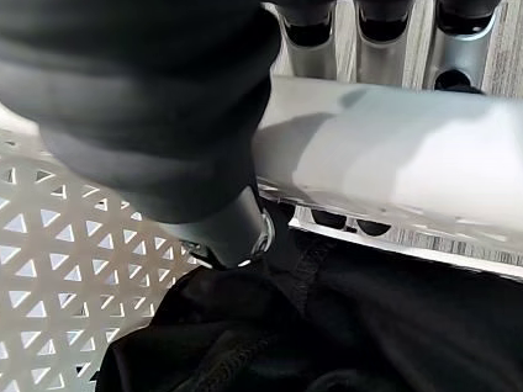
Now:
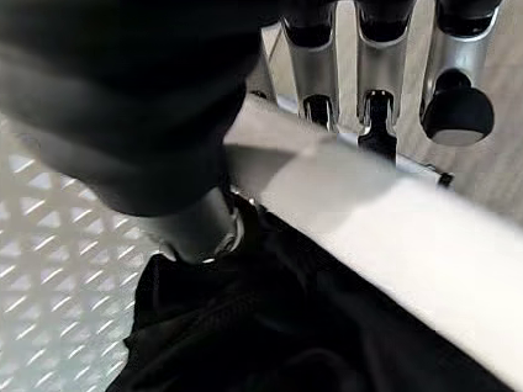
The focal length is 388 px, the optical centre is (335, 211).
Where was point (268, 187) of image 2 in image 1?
moved
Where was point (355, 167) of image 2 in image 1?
moved
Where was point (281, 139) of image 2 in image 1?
moved
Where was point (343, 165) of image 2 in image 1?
moved
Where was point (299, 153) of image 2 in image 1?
moved
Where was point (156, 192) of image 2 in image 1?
on the gripper
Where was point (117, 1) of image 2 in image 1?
on the gripper
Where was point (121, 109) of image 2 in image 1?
on the gripper
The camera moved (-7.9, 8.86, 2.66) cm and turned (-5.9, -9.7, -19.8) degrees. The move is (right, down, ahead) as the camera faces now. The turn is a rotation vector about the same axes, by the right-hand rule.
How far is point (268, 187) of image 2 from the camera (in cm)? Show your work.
Same point in image 1: it moved, so can't triangulate
Depth by eye ≈ 9.4 cm
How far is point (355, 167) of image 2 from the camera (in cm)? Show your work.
Same point in image 1: it moved, so can't triangulate
Depth by eye ≈ 8.8 cm
